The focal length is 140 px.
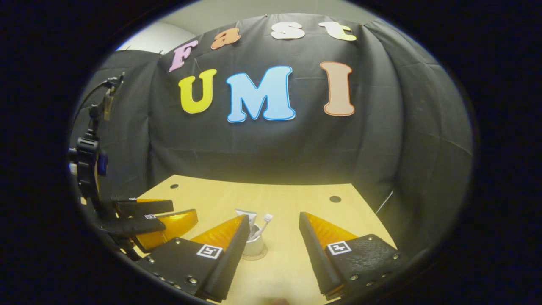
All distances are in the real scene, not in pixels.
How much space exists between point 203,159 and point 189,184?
0.206 m

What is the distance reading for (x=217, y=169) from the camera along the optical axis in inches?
30.98

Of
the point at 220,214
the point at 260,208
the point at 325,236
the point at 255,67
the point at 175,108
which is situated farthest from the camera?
the point at 175,108

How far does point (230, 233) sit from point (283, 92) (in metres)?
0.616

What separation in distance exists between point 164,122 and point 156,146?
218 millimetres

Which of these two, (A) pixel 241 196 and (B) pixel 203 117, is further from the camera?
(B) pixel 203 117

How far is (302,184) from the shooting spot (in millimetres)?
687

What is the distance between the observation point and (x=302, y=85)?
525 millimetres

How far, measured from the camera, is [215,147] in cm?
74.6

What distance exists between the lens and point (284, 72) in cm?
52.1

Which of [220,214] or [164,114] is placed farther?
[164,114]

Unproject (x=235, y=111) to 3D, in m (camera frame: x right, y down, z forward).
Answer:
(-0.188, -0.268, 0.660)

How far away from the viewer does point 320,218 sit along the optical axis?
0.396 ft

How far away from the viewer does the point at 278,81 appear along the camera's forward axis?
0.542m

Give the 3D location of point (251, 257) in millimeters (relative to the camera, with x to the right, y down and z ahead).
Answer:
(-48, 283, 245)

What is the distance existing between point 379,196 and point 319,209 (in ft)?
1.504

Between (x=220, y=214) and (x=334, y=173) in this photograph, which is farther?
(x=334, y=173)

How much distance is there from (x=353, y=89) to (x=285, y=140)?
43.6 centimetres

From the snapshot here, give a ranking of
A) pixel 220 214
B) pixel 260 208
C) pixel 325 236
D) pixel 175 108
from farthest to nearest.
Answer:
pixel 175 108
pixel 260 208
pixel 220 214
pixel 325 236

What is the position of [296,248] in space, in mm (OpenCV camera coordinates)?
(67, 276, 277)

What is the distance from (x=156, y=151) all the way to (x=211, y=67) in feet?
2.556

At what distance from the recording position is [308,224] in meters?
0.113

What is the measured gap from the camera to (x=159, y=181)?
71.7 cm
